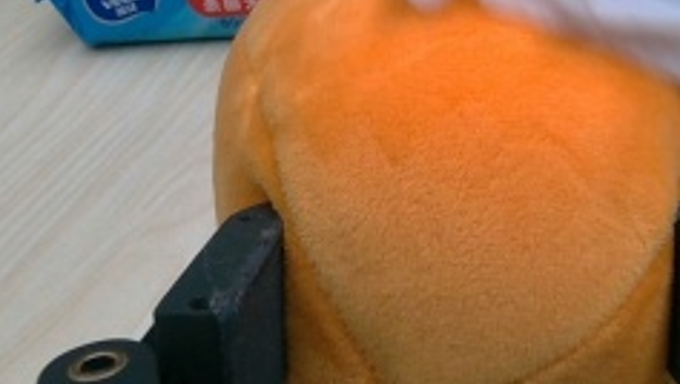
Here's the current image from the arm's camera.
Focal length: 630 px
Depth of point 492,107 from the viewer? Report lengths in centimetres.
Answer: 8.0 cm
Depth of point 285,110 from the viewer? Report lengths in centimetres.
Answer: 8.9 cm
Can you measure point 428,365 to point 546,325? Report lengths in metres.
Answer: 0.016 m
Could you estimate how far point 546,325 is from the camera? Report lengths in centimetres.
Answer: 7.5 cm
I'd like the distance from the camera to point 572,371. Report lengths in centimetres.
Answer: 7.5 cm
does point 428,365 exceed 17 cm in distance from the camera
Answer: no
